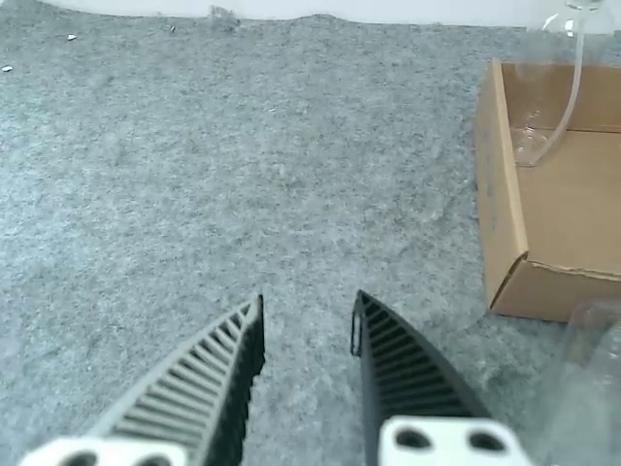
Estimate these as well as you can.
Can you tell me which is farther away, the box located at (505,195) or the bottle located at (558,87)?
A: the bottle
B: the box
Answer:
A: the bottle
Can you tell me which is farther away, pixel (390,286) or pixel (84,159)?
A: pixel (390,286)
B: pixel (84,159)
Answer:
B: pixel (84,159)
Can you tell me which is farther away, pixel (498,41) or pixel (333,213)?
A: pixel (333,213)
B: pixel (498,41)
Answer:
B: pixel (498,41)
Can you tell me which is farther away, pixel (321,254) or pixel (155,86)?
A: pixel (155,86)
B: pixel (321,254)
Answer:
A: pixel (155,86)
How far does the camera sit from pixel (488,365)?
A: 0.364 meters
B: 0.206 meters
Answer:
B: 0.206 meters
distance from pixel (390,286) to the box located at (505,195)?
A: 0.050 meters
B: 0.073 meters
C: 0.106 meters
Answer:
B: 0.073 meters
